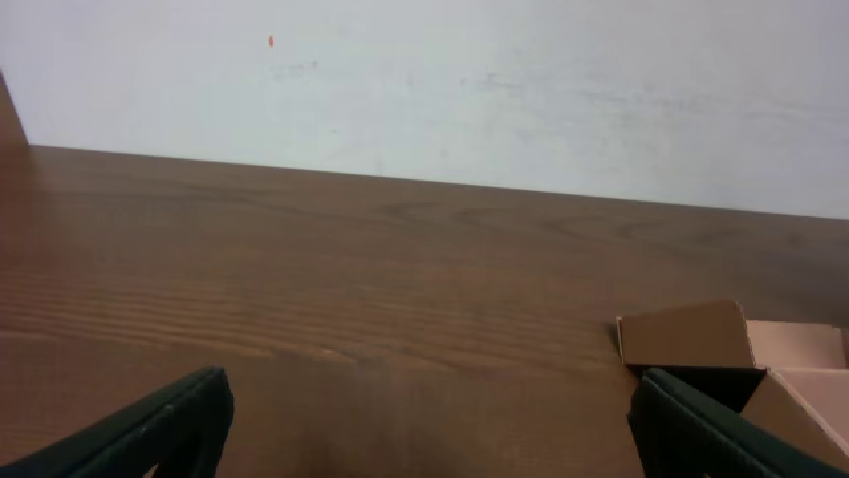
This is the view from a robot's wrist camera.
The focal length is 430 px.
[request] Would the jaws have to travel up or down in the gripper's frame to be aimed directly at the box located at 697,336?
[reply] Down.
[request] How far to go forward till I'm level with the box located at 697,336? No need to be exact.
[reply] Roughly 6in.
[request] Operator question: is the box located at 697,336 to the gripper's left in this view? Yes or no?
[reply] No.
